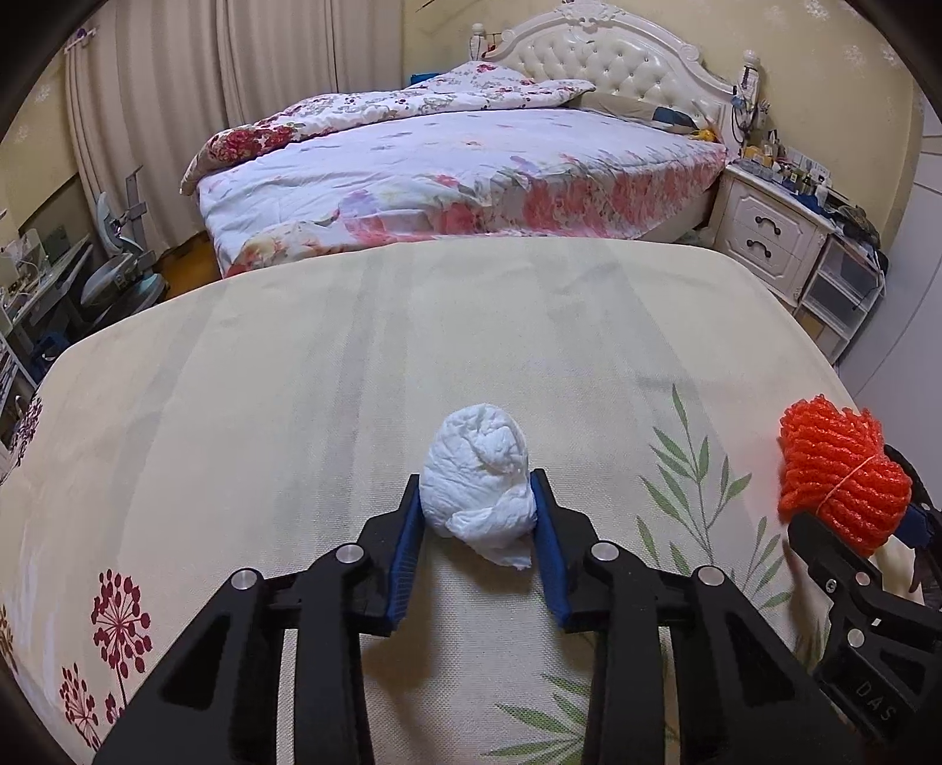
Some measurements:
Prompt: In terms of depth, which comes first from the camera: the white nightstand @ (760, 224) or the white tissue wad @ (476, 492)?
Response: I'd say the white tissue wad.

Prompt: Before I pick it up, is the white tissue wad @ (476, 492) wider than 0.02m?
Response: Yep

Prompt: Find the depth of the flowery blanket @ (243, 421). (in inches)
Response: The camera is 5.7in from the flowery blanket @ (243, 421).

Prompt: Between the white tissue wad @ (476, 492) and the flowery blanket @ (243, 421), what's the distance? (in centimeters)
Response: ~12.2cm

